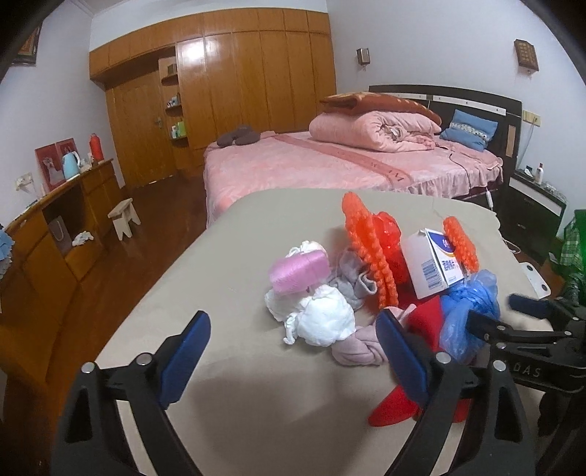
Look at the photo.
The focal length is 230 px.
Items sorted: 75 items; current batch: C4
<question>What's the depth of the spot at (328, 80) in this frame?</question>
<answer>106.4 inches</answer>
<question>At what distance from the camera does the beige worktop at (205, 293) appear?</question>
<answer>10.0 inches</answer>
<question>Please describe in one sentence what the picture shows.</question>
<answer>The picture shows a pale table holding a pile of colourful items in a bedroom, with black gripper parts visible at the lower edge.</answer>
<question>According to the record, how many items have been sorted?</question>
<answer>75 items</answer>
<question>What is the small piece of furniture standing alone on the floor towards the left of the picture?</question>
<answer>It is a small wooden stool.</answer>
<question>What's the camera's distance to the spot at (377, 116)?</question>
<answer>37.1 inches</answer>
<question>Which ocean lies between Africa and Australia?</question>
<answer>The Indian Ocean</answer>
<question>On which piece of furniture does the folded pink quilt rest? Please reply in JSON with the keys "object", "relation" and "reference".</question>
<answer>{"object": "folded pink quilt", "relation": "on", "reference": "bed"}</answer>
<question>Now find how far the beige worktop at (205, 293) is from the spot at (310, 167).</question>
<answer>28.3 inches</answer>
